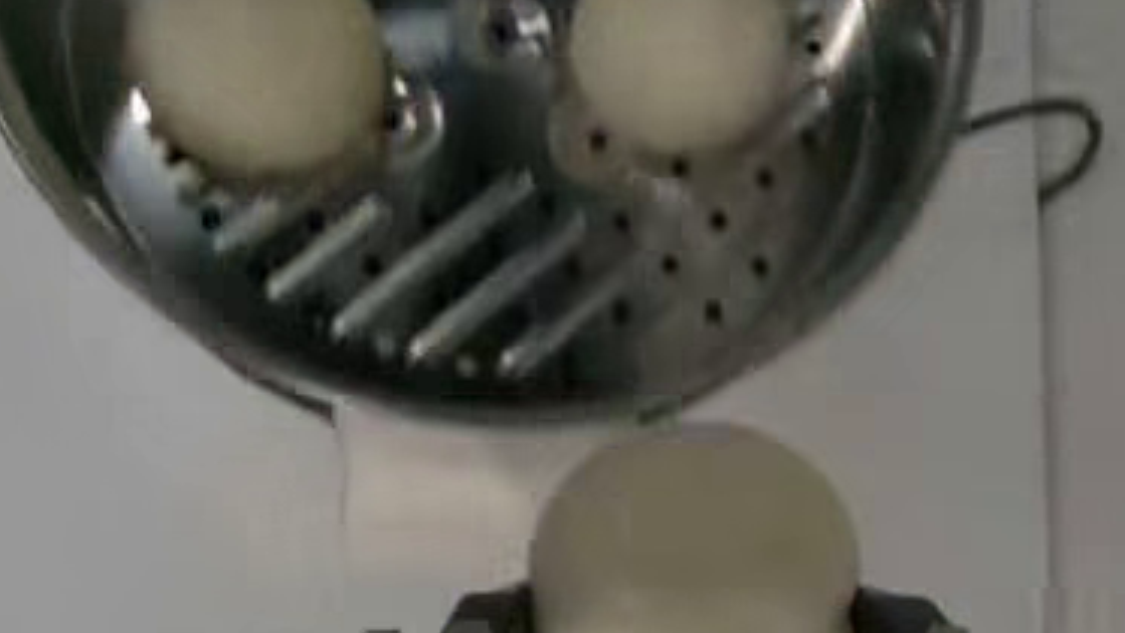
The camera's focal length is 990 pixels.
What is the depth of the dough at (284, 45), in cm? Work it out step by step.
True size ≈ 7.5 cm
Edges: (134, 79), (375, 25)
Size in the image = √((375 − 134)² + (79 − 25)²) = 247 px
Depth = focal length × true size / size in the image = 990 × 7.5 / 247 = 30.1 cm
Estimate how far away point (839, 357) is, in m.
0.516
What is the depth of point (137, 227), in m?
0.316
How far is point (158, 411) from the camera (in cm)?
45.1
